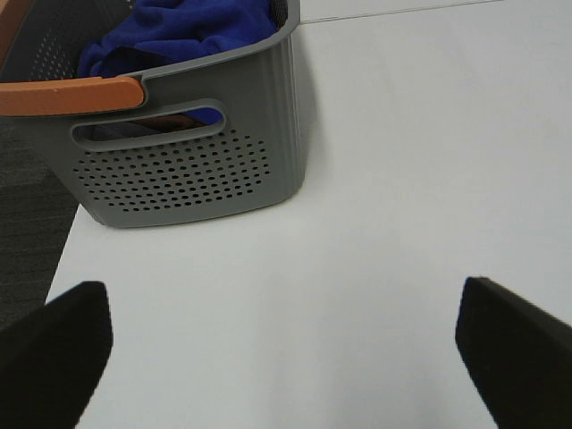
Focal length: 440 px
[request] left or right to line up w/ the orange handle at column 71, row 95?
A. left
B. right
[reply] A. left
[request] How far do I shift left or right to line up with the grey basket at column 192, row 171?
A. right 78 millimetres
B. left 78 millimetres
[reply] B. left 78 millimetres
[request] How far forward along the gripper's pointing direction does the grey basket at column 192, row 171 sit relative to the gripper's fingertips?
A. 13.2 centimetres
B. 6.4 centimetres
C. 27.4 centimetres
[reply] C. 27.4 centimetres
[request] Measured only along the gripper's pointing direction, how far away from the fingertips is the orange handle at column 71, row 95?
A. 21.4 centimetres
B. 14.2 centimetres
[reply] A. 21.4 centimetres
